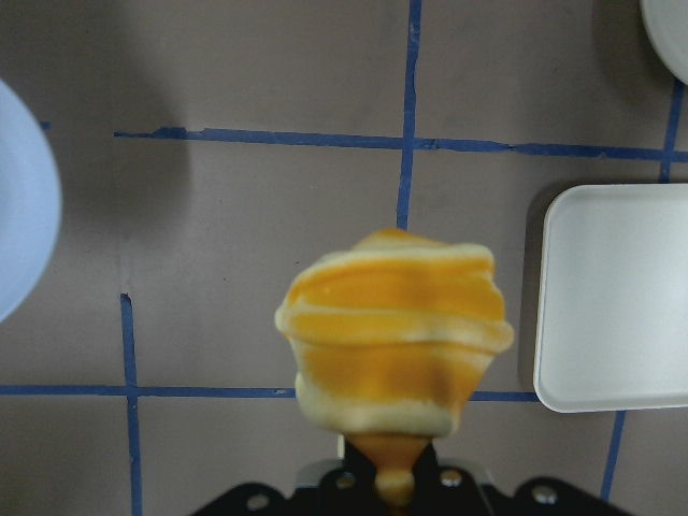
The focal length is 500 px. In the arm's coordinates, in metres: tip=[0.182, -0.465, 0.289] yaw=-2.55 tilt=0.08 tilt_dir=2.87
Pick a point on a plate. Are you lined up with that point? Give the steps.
Plate: pixel (613, 309)
Going straight down, the gripper lands at: (383, 439)
Gap right in the image ~ 0.254 m
Gap up in the image ~ -0.048 m, after correcting for the viewing angle (in raw pixels, the point is above the landing spot)
Image right, in the arm's axes = (cos(yaw), sin(yaw)) = (cos(-2.55), sin(-2.55)) = (-0.830, -0.558)
Image up, in the arm's axes = (-sin(yaw), cos(yaw)) = (0.558, -0.830)
Move = gap right * image right + gap up * image up = 0.254 * (-0.830, -0.558) + (-0.048) * (0.558, -0.830) = (-0.238, -0.102) m
New position = tip + move = (0.182, -0.465) + (-0.238, -0.102) = (-0.056, -0.567) m
Length of the move = sqrt((-0.238)**2 + (-0.102)**2) = 0.259 m
Lined up (within 0.02 m)? 0.259 >= 0.02, so no
